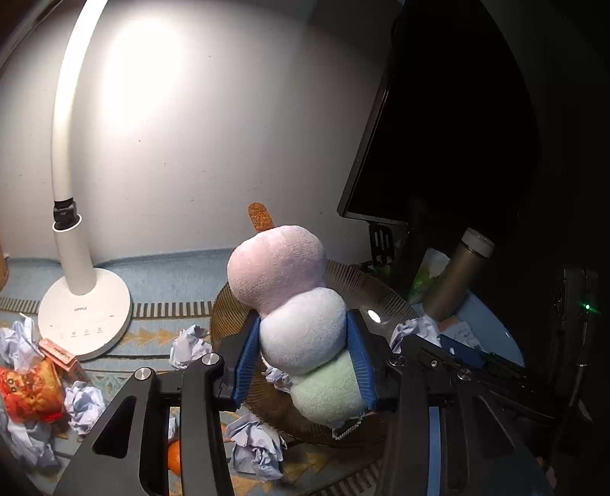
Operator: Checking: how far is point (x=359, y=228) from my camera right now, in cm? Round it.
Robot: It's roughly 47 cm from the lens.
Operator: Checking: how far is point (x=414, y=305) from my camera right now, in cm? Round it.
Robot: It's roughly 46 cm from the lens.
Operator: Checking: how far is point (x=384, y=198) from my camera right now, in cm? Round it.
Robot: It's roughly 30 cm from the lens.
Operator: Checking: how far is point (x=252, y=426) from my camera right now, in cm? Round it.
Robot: It's roughly 15 cm from the lens.
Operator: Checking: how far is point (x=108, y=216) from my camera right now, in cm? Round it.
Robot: It's roughly 25 cm from the lens.
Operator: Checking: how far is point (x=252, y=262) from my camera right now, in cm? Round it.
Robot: It's roughly 11 cm from the lens.
